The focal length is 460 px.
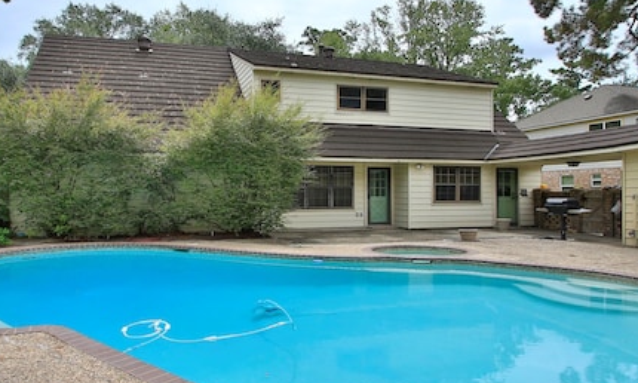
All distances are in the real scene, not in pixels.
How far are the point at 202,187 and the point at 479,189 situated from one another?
960cm

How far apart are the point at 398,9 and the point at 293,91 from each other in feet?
67.7

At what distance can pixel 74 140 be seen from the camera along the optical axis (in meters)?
11.2

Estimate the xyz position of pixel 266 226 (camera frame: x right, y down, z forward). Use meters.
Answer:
(-1.51, 0.97, 12.72)

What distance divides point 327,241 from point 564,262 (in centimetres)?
538

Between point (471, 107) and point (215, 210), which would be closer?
point (215, 210)

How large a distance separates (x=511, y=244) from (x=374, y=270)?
4704mm

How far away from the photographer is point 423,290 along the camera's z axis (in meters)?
8.04

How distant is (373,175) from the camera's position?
51.6ft

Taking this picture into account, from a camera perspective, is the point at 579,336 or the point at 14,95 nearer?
the point at 579,336

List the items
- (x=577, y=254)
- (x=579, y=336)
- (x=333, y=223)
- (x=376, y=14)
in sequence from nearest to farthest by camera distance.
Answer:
(x=579, y=336) < (x=577, y=254) < (x=333, y=223) < (x=376, y=14)

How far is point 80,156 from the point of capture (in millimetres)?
11324

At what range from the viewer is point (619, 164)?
864 inches

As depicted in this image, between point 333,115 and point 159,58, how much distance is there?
6.79 m

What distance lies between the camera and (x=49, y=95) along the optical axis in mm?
11754

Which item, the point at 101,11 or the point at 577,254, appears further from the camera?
the point at 101,11

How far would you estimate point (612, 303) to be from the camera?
23.1 ft

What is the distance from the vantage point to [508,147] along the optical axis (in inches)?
618

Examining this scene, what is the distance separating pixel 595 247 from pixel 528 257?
9.78 ft

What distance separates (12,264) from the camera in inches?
353

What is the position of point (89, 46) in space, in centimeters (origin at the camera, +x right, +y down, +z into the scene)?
(-821, -518, 1571)

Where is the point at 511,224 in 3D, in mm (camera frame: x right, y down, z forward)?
(6816, 1180, 16788)

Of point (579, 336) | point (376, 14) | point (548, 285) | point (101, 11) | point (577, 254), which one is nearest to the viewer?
point (579, 336)
